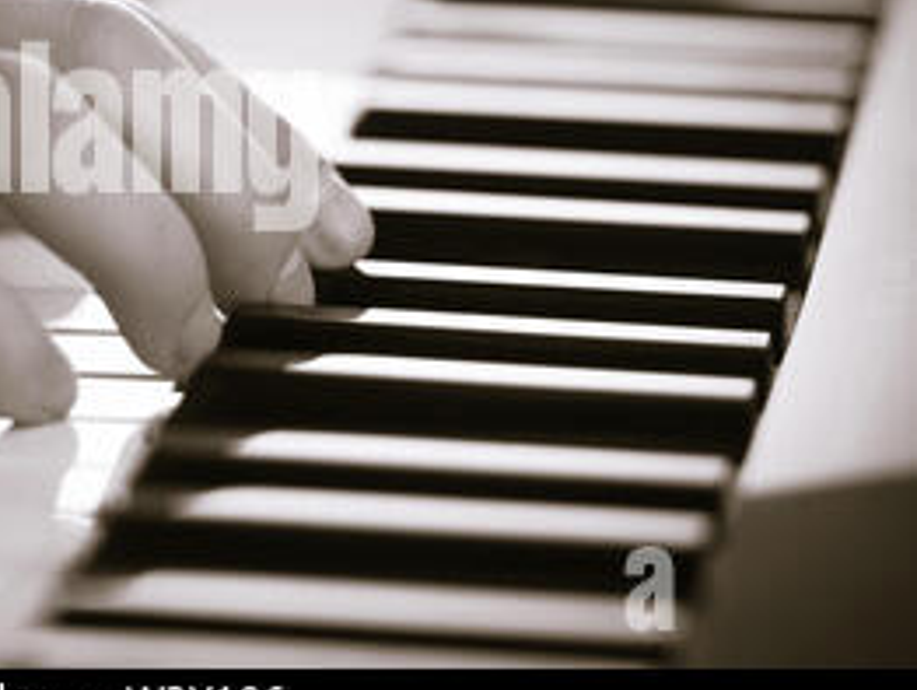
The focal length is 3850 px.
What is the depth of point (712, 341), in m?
0.641
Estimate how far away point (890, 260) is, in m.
0.684
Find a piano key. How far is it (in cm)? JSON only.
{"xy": [358, 611], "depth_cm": 56.1}
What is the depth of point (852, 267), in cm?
68.3
